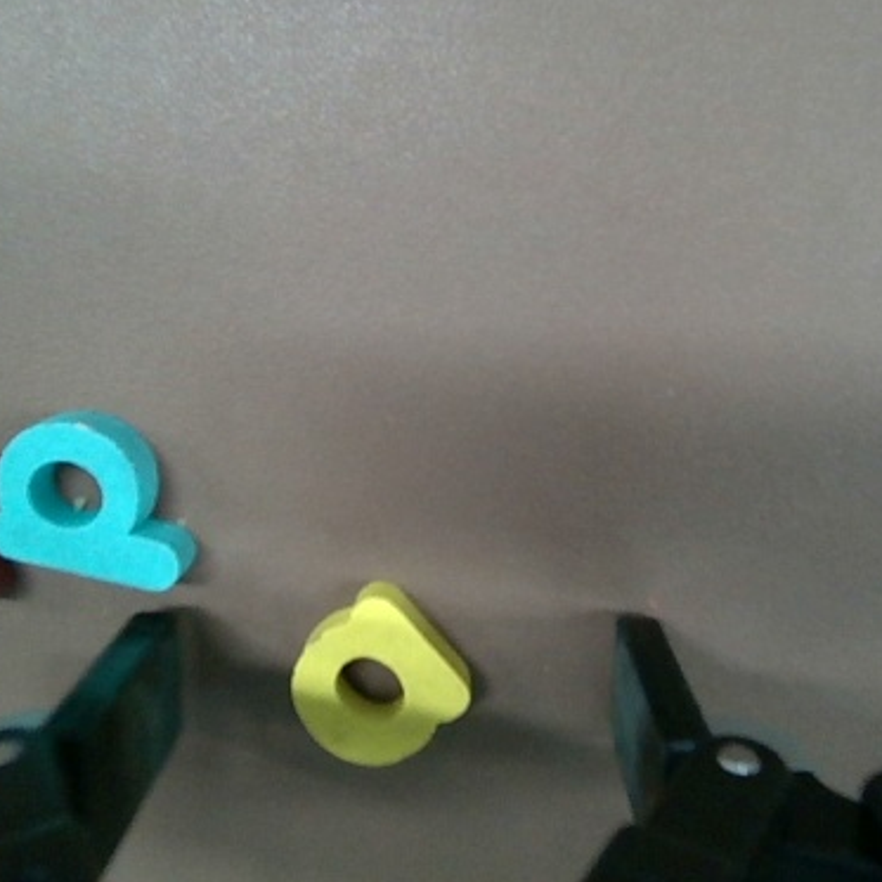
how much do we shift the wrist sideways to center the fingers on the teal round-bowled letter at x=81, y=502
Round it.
5 cm left, more or less.
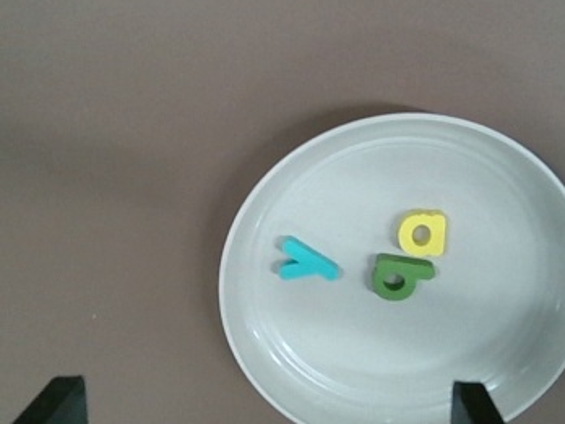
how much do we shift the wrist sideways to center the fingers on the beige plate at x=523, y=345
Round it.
13 cm right, more or less.
